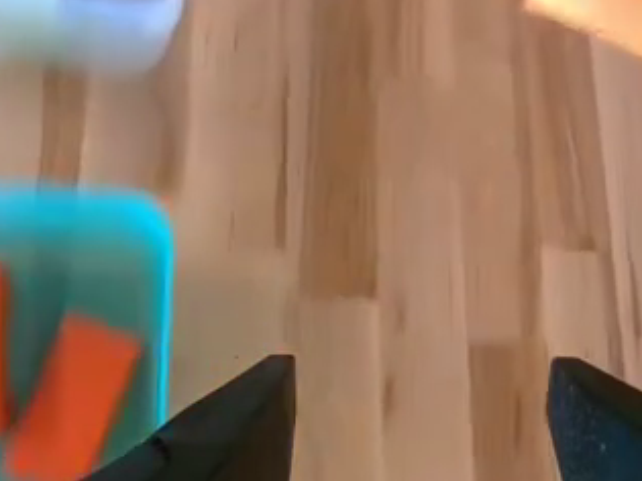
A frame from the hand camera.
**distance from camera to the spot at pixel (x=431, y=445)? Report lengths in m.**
roughly 0.292 metres

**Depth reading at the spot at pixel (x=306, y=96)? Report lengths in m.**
roughly 0.327 metres

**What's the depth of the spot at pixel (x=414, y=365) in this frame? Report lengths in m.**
roughly 0.301 metres

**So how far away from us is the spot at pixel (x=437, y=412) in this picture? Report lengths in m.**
roughly 0.297 metres

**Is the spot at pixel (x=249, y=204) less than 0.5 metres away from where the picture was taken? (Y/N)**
Y

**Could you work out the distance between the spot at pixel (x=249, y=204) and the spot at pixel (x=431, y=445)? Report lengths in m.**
roughly 0.137 metres

